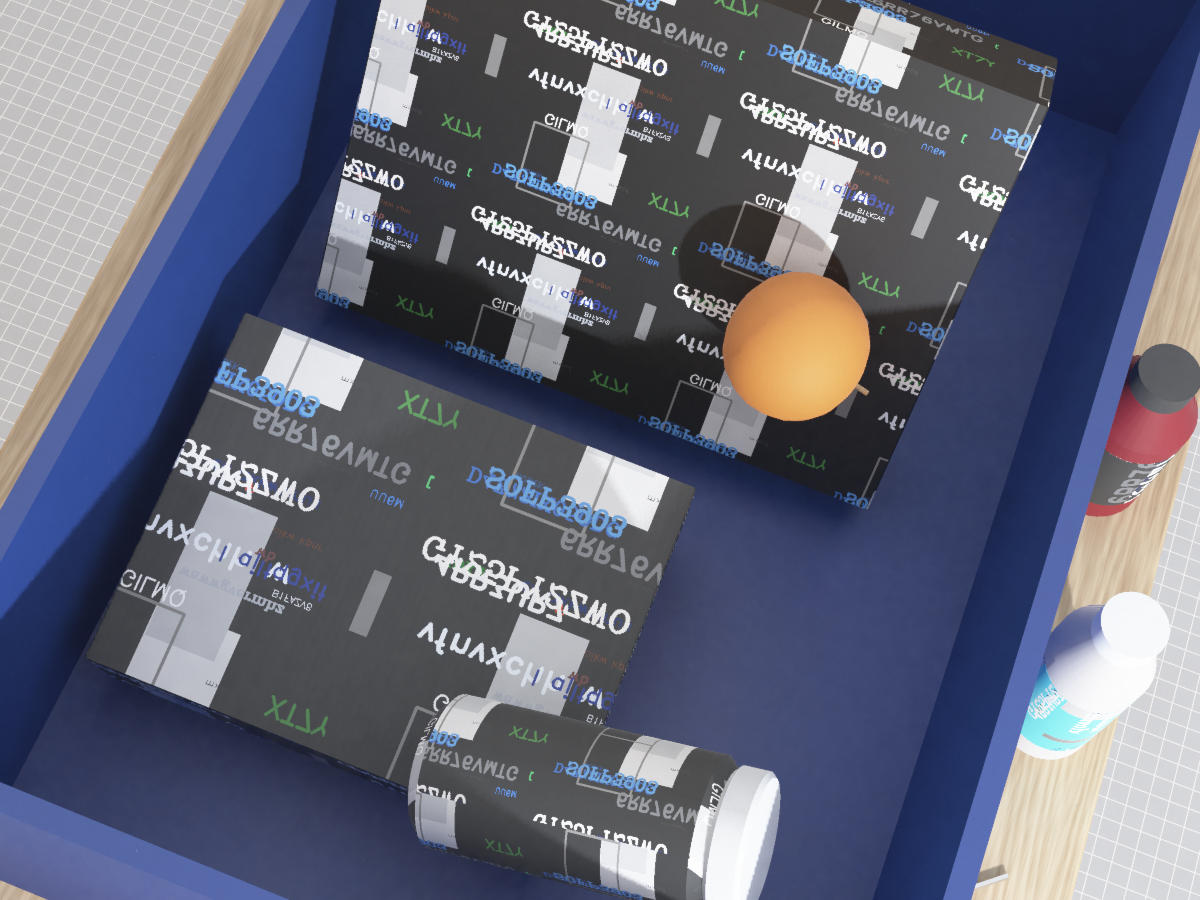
i need the depth for the box at (680,197)
I need it in millimeters. Roughly is fine.
approx. 910 mm

i need the depth for point (1059,200)
I need it in millimeters. Roughly is fine.
approx. 1091 mm

i need the depth for point (529,514)
I need it in millimeters. Roughly is fine.
approx. 895 mm

